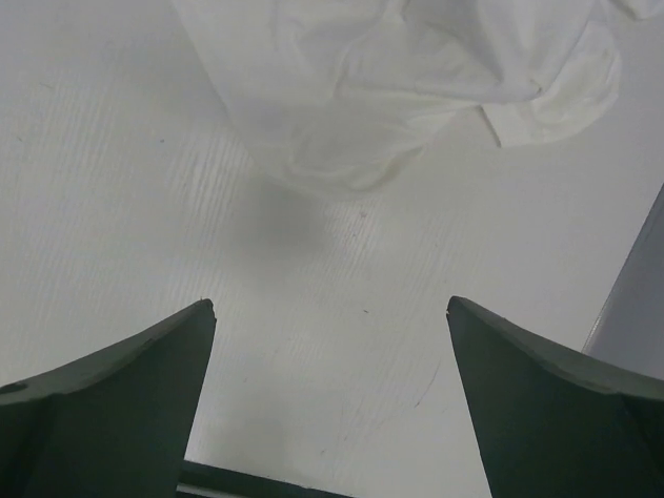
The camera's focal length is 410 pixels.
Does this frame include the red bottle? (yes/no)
No
